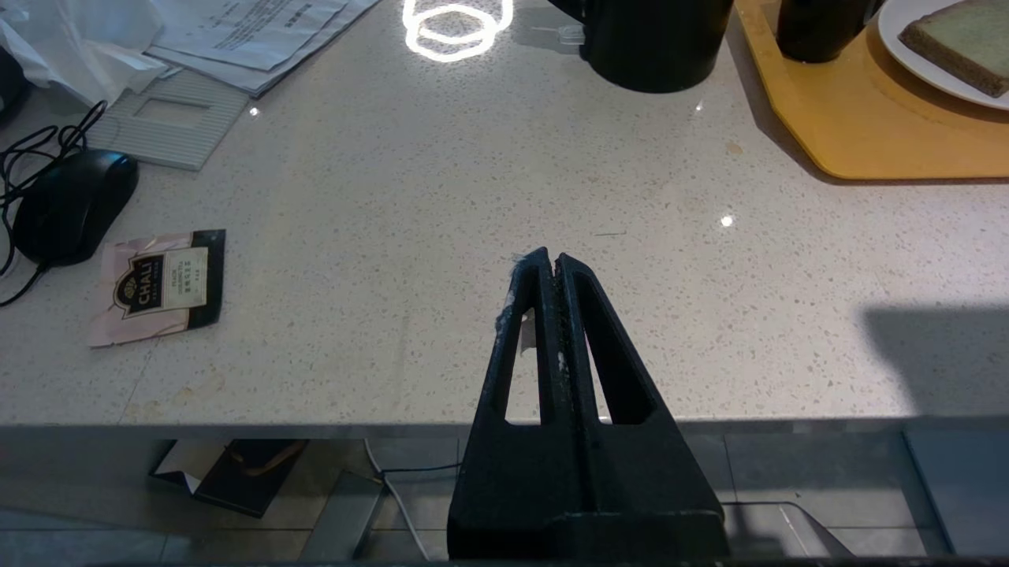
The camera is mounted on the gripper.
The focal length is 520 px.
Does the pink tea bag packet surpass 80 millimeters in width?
Yes

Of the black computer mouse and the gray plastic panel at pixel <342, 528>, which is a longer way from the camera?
Looks like the gray plastic panel.

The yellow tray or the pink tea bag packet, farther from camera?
The yellow tray.

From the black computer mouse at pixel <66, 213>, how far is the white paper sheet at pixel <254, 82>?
Just about 198 millimeters.

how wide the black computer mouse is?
I'd put it at 70 millimeters.

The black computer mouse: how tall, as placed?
I'd say 25 millimeters.

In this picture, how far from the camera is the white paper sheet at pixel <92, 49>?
Close to 507 millimeters.

